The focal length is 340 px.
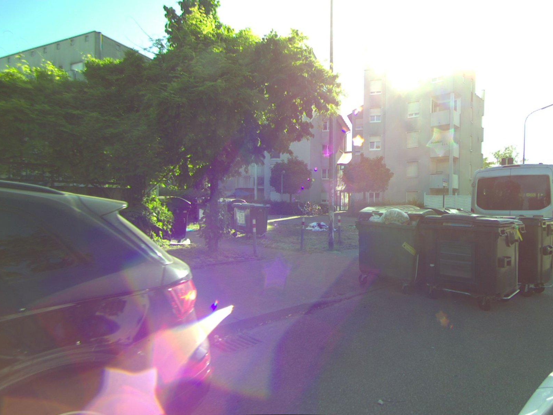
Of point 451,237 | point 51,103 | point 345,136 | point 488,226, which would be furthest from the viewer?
point 345,136

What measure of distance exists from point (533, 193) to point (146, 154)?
9.09m

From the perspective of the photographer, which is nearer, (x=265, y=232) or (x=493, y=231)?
(x=493, y=231)

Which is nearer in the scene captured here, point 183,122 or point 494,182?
point 183,122

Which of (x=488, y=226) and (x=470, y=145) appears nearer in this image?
(x=488, y=226)

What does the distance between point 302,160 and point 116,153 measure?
2532cm

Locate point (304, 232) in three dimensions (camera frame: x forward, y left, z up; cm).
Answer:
(1443, -118, -102)

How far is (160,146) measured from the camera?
7389mm

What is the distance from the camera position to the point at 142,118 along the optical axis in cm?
709

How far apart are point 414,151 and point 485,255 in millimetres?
29111

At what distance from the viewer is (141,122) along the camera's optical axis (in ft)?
23.8

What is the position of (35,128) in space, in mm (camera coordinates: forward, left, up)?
(6364, 4391, 1380)

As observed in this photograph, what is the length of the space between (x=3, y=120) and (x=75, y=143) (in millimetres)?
1151

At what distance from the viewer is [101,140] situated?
7.10 m

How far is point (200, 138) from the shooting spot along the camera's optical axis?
27.3 feet

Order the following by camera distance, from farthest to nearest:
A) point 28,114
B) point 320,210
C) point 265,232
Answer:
point 320,210 > point 265,232 > point 28,114

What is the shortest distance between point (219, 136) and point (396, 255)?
4.25 metres

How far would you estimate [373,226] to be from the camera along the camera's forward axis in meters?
6.26

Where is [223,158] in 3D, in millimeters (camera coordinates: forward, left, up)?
(8008, 1221, 1090)

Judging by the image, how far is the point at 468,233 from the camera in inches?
199

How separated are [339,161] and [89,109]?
35310 mm

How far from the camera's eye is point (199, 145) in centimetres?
742

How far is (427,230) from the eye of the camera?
5575 mm
